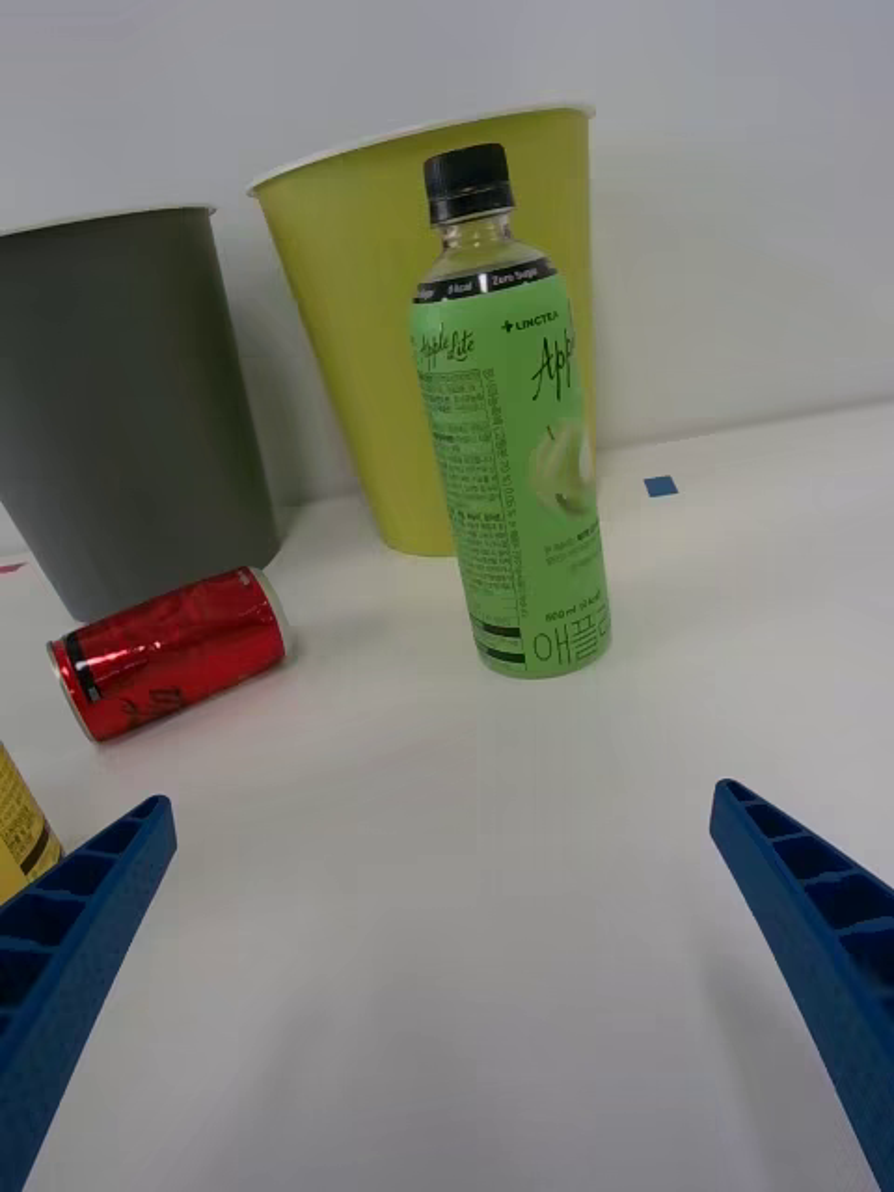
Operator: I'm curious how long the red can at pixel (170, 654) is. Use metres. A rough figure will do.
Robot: 0.10
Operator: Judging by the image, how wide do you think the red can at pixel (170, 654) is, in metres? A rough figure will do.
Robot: 0.06
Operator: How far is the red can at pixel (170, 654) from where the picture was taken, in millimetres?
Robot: 343
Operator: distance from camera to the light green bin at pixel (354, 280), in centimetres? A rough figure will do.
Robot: 39
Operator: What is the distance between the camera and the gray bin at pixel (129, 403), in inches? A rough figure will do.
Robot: 16
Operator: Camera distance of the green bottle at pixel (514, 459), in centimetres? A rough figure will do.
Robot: 28
